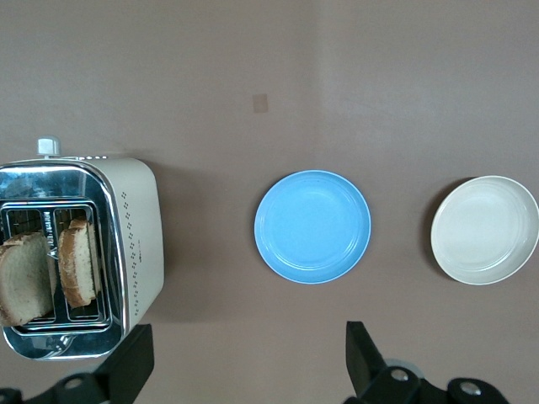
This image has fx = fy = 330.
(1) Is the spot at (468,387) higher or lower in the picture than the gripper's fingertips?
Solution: lower
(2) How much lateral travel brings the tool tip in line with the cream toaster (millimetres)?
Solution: 171 millimetres left
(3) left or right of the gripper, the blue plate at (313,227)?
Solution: right
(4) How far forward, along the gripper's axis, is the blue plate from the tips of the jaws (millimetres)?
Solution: about 403 millimetres
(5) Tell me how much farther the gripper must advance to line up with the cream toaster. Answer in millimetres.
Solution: about 260 millimetres
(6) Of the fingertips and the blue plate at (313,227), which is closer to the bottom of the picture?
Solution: the fingertips
